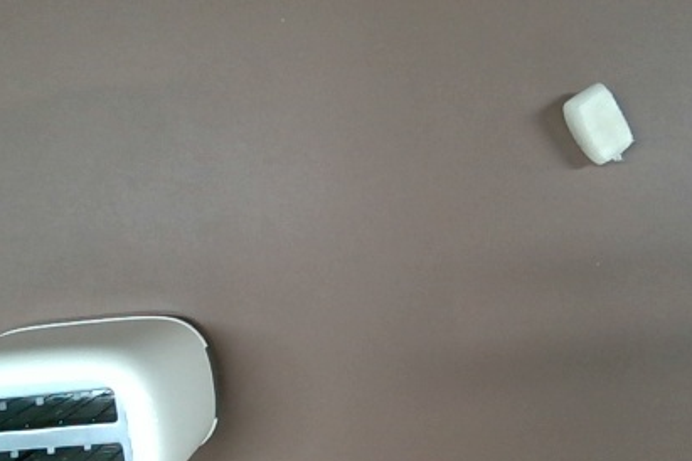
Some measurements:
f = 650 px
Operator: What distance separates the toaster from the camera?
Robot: Approximately 50.3 centimetres
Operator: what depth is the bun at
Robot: Approximately 54.9 centimetres
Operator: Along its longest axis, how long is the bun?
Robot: Approximately 6.7 centimetres
